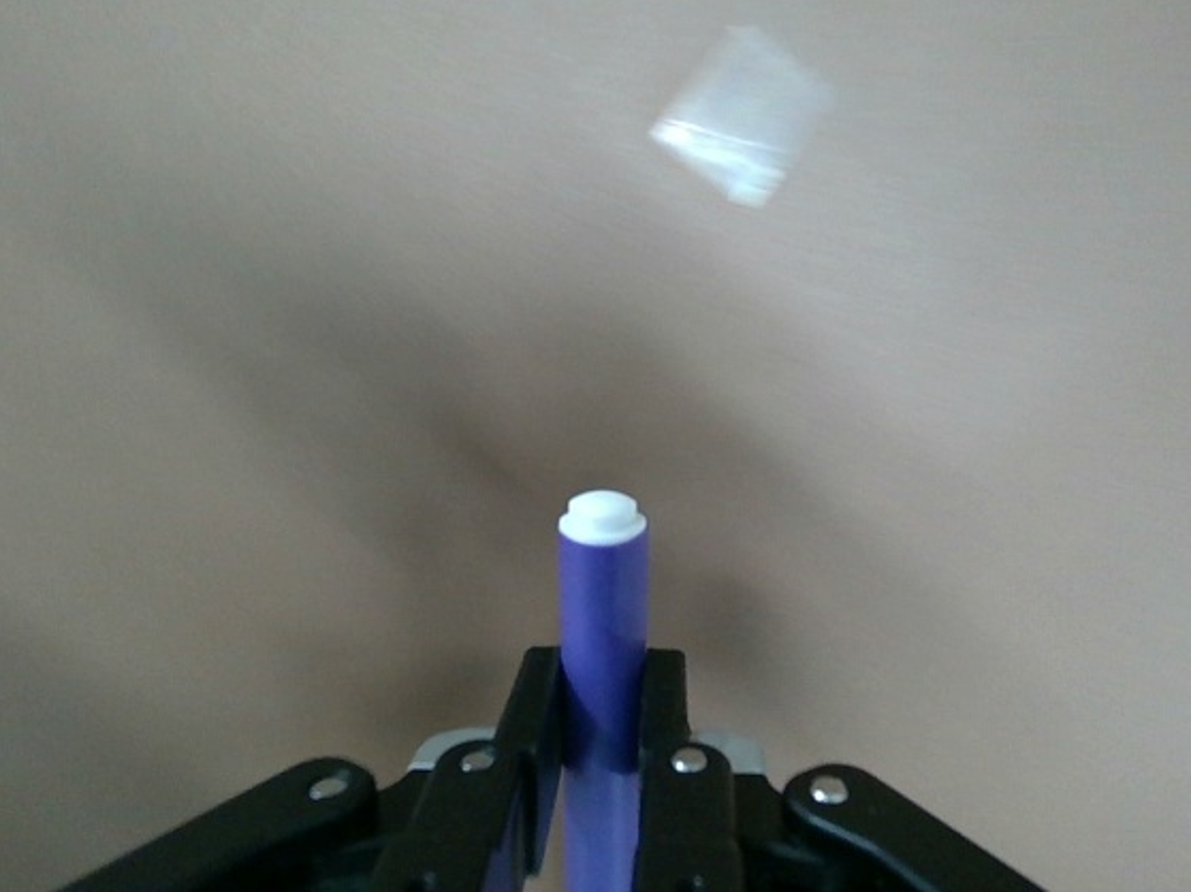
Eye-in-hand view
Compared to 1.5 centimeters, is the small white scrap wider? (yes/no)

Yes.

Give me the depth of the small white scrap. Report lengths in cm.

17.2 centimeters.

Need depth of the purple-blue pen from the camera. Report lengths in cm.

14.1 centimeters.

